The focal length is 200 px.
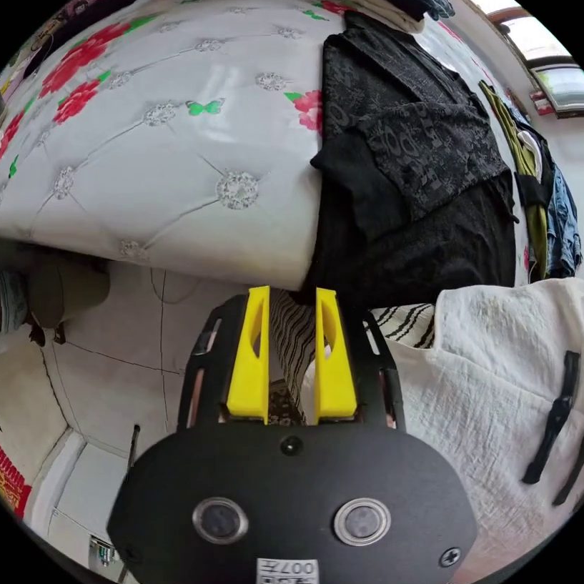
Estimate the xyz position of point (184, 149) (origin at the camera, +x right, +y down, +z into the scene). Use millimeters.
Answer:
(-95, -124, 134)

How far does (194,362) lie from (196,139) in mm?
181

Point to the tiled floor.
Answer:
(115, 370)

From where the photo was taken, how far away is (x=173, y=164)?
13.4cm

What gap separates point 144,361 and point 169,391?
0.713 feet

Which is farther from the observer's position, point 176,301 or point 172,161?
point 176,301

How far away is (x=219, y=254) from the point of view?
172 mm

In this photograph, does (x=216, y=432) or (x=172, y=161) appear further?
(x=172, y=161)

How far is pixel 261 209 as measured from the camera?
0.526ft

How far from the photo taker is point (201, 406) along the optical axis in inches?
2.36

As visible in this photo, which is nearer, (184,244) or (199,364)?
(199,364)

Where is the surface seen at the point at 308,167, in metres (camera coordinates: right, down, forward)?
(0.015, -0.115, 0.164)

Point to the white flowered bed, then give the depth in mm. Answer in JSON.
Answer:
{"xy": [165, 155], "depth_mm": 130}

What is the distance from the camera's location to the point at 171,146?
0.427 feet

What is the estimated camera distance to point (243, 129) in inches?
5.75

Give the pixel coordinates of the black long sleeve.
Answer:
(408, 176)

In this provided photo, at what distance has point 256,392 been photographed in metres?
0.07

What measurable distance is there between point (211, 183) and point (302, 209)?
0.08m

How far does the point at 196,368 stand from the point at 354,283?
6.72 inches

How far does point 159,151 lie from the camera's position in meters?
0.13
